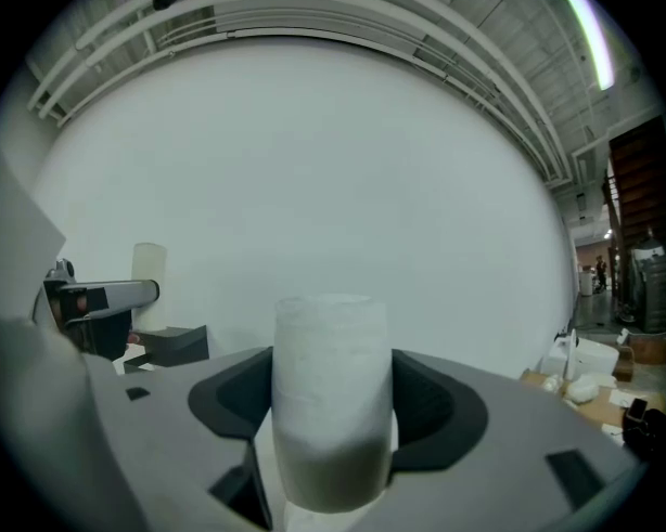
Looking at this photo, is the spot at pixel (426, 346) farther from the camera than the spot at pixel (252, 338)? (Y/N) Y
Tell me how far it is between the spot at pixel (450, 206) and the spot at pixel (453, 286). about 218 mm
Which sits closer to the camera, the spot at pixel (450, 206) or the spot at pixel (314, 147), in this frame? the spot at pixel (314, 147)
